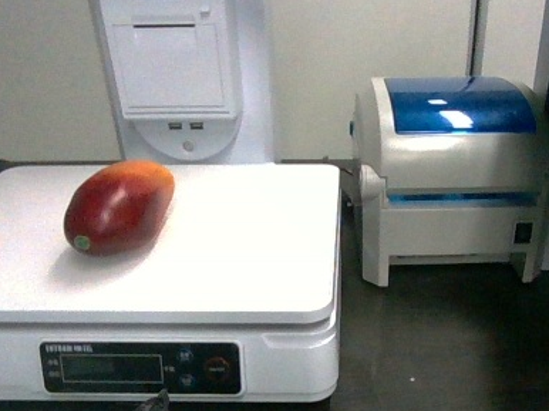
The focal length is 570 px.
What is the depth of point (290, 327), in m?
0.369
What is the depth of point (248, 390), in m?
0.378
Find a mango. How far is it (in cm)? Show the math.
Pixel: (118, 206)
Edges: (67, 209), (168, 209)
Size in the image = 168 - 67 = 101 px
True size ≈ 6.9 cm
Depth = focal length × true size / size in the image = 570 × 6.9 / 101 = 38.9 cm
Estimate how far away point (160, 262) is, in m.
0.412
